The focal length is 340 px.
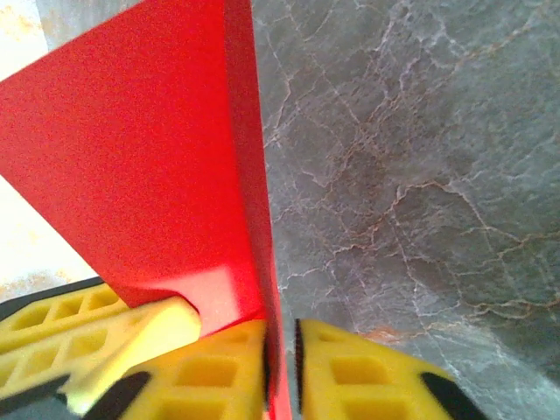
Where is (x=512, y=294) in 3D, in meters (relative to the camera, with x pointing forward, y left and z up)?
(0.082, -0.055, -0.021)

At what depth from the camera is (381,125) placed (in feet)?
0.330

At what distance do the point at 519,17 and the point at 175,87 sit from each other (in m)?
0.078

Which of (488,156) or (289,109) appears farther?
(289,109)

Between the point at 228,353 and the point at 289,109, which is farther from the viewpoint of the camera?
the point at 289,109

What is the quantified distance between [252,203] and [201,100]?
3.1 centimetres

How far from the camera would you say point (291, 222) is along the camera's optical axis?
0.469 ft

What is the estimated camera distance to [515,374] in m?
0.085

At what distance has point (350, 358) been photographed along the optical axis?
71 millimetres

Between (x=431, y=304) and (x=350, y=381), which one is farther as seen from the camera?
(x=431, y=304)

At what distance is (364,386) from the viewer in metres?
0.060

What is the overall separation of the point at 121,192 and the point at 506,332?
0.107 metres

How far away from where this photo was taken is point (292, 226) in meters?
0.143

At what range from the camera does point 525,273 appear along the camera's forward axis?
79mm

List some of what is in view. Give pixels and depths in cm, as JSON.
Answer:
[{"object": "plane", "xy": [150, 149], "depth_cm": 9.0}]

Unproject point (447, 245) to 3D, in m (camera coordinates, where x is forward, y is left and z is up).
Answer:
(0.092, -0.044, -0.010)

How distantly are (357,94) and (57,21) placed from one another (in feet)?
1.637

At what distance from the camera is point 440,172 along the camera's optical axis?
0.294 feet
